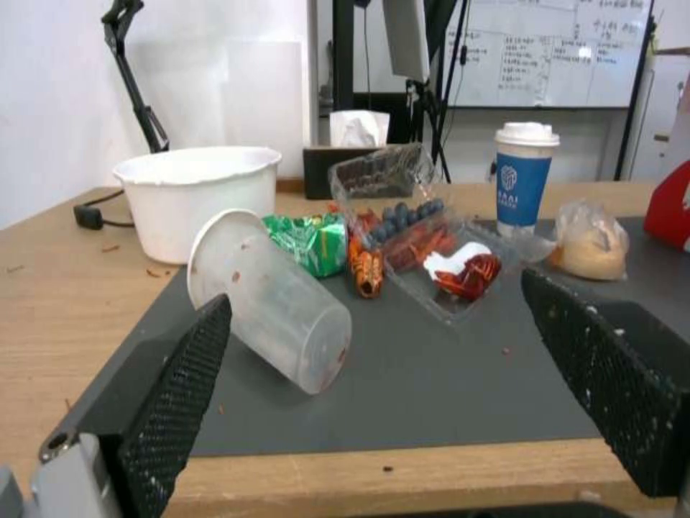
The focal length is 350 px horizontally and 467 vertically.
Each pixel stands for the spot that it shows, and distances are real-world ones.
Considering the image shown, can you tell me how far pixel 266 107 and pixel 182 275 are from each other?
15.29 inches

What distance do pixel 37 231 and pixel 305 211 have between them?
0.44 metres

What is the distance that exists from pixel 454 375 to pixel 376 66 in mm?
2425

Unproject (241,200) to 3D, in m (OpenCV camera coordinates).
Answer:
(-0.132, -0.060, 0.456)

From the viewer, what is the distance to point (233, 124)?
0.75 metres

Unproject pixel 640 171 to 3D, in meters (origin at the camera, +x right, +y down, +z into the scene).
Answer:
(2.235, -0.512, 2.603)

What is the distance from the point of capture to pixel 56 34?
2.345 feet

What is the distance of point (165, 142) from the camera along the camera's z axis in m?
0.64

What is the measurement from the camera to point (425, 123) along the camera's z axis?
2.53 meters

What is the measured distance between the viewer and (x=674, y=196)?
1.667 ft

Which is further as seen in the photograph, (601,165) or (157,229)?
(601,165)

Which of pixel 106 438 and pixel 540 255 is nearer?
pixel 106 438

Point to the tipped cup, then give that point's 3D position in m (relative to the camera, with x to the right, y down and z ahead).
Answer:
(269, 298), at (-0.056, 0.021, 0.268)

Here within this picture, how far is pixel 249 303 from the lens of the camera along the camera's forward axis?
0.903 feet

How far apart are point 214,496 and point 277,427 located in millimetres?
54

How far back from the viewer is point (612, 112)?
106.85 inches

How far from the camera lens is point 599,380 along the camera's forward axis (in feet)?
0.28

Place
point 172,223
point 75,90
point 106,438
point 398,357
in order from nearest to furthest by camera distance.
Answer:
point 106,438 → point 398,357 → point 172,223 → point 75,90
